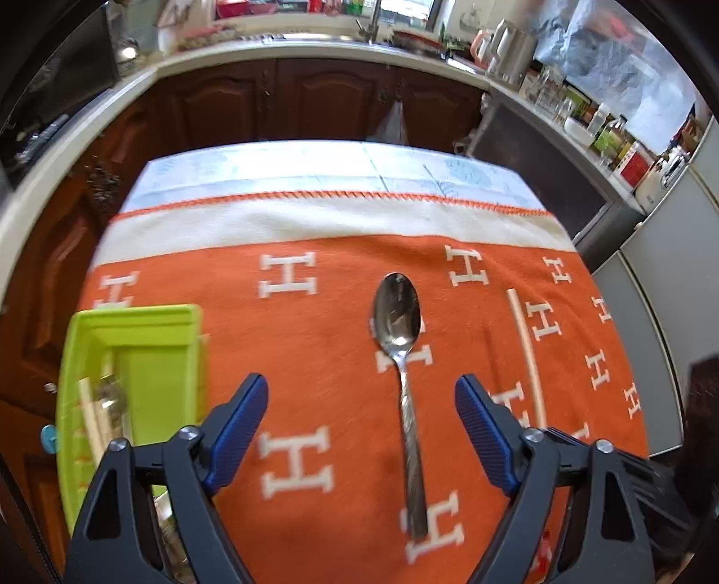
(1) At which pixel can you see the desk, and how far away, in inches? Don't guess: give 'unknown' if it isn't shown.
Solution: (315, 171), 13 inches
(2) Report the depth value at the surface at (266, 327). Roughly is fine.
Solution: 8 inches
